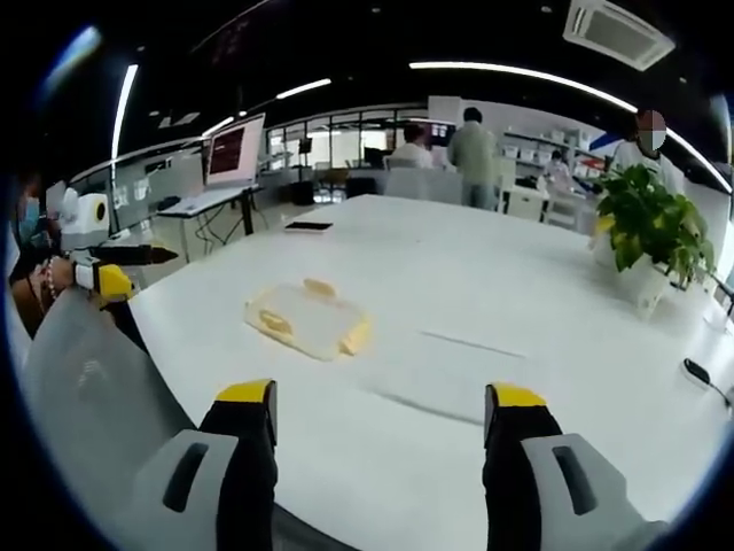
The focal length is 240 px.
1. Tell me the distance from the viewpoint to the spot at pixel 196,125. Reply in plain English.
From the lens, the spot at pixel 196,125 is about 370.3 centimetres away.
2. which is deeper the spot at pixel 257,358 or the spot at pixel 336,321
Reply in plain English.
Measured from the camera, the farther of the spot at pixel 257,358 and the spot at pixel 336,321 is the spot at pixel 336,321.
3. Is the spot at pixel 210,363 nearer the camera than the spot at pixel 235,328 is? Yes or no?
yes
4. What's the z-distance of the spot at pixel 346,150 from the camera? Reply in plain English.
The spot at pixel 346,150 sits 511.0 centimetres from the camera.
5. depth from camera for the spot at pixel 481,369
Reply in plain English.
Measured from the camera, the spot at pixel 481,369 is 25.1 centimetres away.
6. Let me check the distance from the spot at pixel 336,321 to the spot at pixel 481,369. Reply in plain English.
Measured in 3D, the distance from the spot at pixel 336,321 to the spot at pixel 481,369 is 19.7 centimetres.
